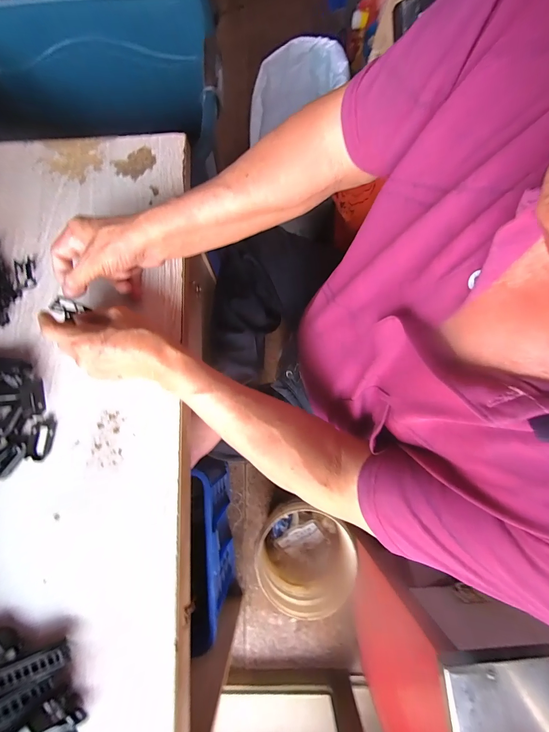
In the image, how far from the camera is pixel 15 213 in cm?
43.1

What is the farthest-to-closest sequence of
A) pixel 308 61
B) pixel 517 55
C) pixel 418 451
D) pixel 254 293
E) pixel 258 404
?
pixel 308 61 > pixel 254 293 > pixel 258 404 > pixel 418 451 > pixel 517 55

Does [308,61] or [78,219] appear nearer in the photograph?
[78,219]

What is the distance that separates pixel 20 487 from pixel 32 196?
394 millimetres

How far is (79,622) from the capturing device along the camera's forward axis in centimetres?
33.0

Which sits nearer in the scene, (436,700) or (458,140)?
(458,140)

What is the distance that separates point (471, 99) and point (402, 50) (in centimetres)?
9.4

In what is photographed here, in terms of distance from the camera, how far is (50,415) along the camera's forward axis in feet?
1.223

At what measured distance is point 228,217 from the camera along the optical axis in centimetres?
33.4

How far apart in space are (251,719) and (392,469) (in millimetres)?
1206

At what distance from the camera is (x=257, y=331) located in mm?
589

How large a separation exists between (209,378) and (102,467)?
17.0 centimetres

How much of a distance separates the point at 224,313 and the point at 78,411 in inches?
11.56

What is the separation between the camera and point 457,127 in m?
0.197

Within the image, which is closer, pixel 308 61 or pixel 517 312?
pixel 517 312

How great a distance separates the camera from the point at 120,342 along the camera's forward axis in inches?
12.47

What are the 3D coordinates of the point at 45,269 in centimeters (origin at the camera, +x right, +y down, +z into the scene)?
(-30.2, -12.7, 40.8)

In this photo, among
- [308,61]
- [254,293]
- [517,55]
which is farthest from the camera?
[308,61]

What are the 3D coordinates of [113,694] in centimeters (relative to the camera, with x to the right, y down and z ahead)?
(-16.5, 33.6, 31.7)

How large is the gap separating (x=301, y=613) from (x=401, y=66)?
40.61 inches

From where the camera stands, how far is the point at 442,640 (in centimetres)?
40.9

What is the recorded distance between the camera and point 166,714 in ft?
1.009

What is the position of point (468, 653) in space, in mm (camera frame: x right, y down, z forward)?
(243, 360, 388)
